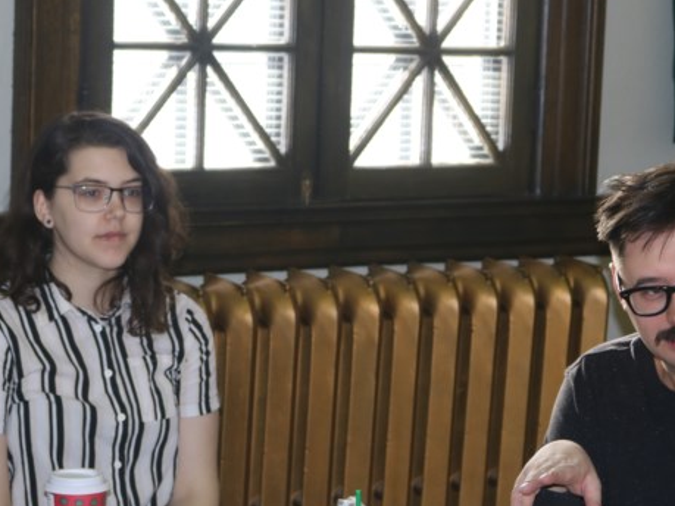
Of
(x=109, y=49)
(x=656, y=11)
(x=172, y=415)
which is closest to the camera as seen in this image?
(x=172, y=415)

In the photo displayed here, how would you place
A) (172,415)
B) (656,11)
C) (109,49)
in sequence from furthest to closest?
(656,11) > (109,49) > (172,415)

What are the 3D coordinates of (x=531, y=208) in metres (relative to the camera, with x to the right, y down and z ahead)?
(0.47, -0.11, 4.21)

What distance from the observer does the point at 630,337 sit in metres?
2.75

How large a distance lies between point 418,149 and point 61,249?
130 cm

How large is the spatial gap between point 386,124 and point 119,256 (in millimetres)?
1235

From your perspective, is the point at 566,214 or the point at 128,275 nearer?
the point at 128,275

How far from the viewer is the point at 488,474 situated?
410 cm

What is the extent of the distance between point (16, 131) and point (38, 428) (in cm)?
81

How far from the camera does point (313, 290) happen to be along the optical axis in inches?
150

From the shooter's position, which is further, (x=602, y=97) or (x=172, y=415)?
(x=602, y=97)

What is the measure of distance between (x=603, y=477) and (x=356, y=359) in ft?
4.22

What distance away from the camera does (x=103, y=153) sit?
3086mm

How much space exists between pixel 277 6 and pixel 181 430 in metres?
1.23

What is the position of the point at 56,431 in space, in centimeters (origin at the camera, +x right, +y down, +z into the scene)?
(-48, 30, 299)

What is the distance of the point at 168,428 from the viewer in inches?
121

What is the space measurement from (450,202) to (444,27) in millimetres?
416

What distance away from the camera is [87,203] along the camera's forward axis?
3.05 metres

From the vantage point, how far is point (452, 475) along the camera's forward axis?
407cm

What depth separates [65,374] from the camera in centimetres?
300

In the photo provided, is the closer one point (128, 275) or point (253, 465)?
point (128, 275)

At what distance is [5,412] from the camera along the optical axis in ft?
9.65

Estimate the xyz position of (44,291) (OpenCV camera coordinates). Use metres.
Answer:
(-0.50, 0.07, 3.04)
